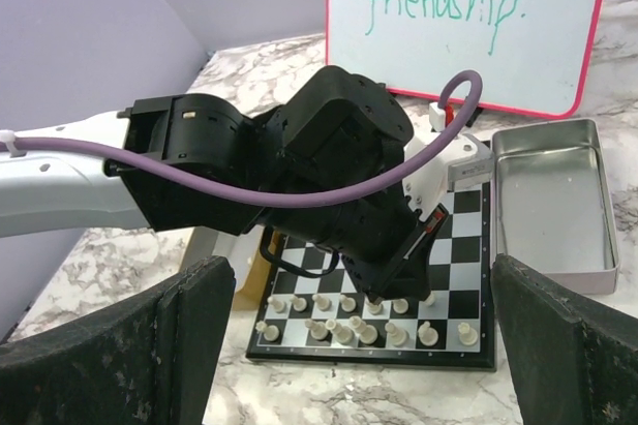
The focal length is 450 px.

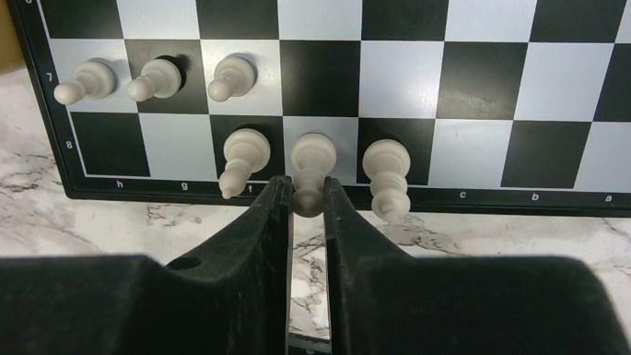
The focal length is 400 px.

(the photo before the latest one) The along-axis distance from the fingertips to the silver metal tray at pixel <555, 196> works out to ten inches.
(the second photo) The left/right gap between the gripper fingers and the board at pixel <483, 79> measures three inches to the right.
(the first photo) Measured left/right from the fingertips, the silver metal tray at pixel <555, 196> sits eight inches to the right.
